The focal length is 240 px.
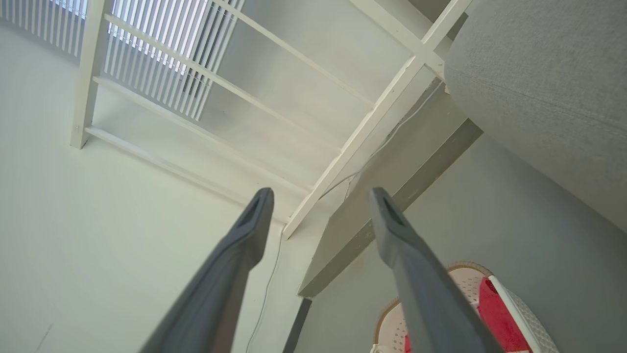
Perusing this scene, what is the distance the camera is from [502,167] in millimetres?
566

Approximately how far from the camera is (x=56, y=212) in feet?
2.655

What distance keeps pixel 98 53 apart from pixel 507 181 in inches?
48.41

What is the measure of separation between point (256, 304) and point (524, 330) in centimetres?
91.2

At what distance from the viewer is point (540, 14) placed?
0.241m

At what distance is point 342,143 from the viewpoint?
1101mm

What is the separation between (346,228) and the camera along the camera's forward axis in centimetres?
95.9

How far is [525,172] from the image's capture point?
513mm

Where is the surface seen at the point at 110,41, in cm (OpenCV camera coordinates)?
(-70.8, -47.3, 80.6)

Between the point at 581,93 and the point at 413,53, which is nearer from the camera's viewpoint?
the point at 581,93

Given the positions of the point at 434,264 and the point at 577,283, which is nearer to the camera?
the point at 434,264

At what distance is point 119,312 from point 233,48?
3.422 ft

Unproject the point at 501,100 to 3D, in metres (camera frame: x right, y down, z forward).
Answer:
(0.230, -0.093, 0.288)

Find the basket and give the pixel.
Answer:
(463,282)

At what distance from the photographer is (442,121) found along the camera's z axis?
0.737m

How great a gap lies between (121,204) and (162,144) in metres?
0.272

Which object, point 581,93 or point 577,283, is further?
point 577,283

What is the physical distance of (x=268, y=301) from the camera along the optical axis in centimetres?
100.1
